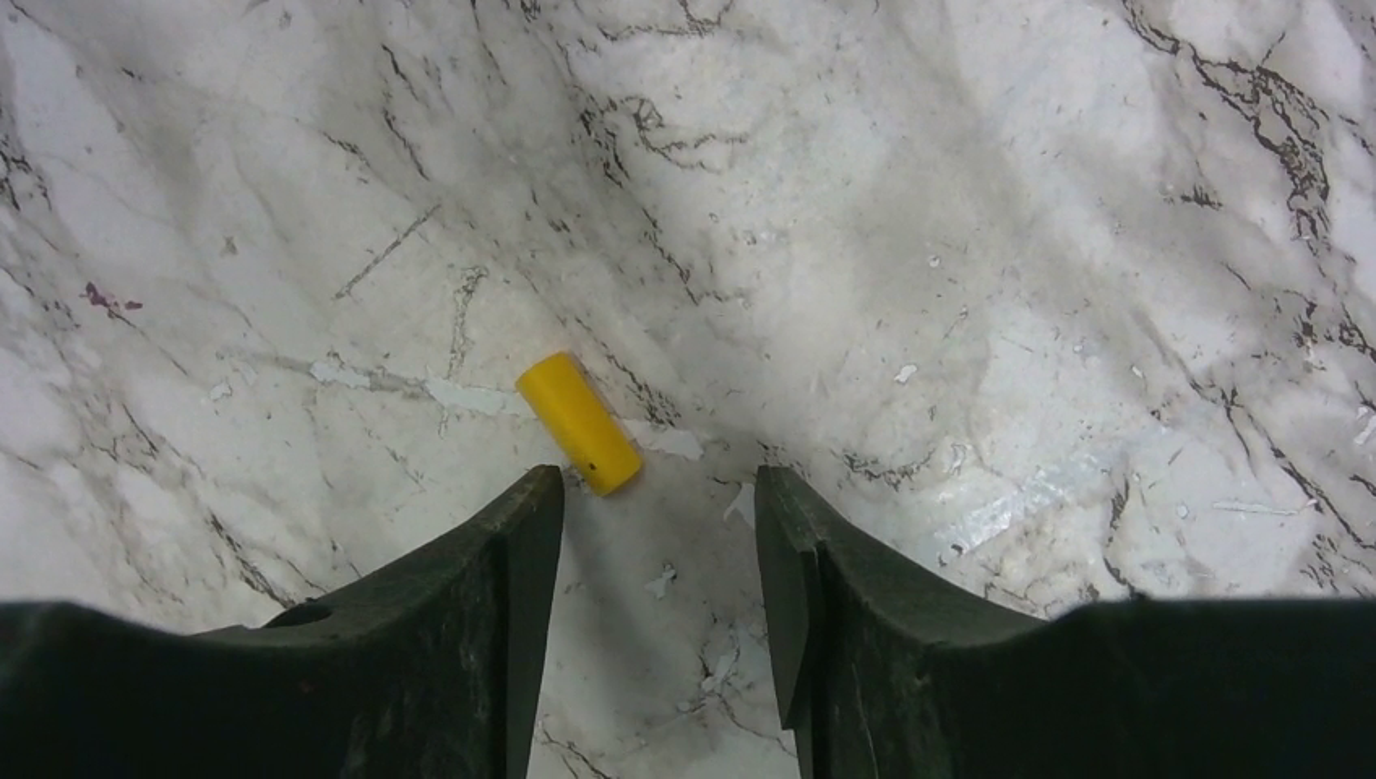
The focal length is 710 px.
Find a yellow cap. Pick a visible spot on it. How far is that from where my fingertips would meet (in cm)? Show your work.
Where the fingertips would meet: at (660, 481), depth ≈ 14.9 cm
Yellow cap: at (552, 385), depth ≈ 14.8 cm
Ahead = object depth − fingertip depth = 14.8 − 14.9 = -0.1 cm
Right of the fingertips ≈ -2.3 cm
Down from the fingertips ≈ -2.0 cm
Total distance = √(ahead² + right² + down²) = √((-0.1)² + (-2.3)² + (-2.0)²) = 3.0 cm
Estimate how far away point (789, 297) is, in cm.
14.8
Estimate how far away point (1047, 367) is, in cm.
14.6
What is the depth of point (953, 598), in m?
0.079
